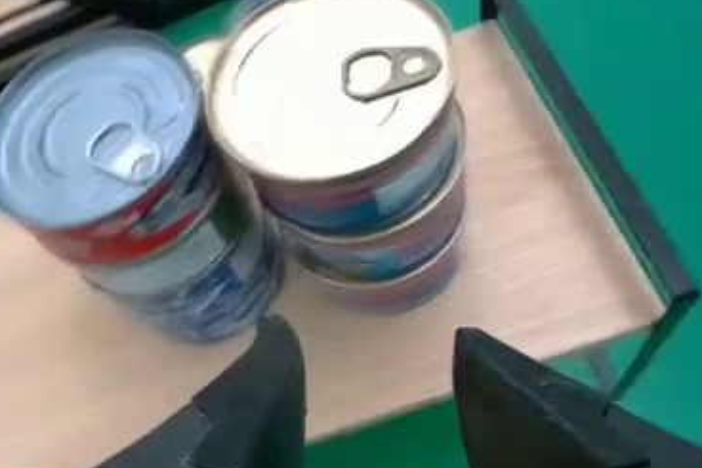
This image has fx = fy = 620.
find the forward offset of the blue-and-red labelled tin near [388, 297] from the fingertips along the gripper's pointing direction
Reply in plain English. The blue-and-red labelled tin near [388, 297]: 15.6 cm.
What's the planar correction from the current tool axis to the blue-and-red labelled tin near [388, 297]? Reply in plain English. It's 1.7 cm to the right and 6.3 cm down.
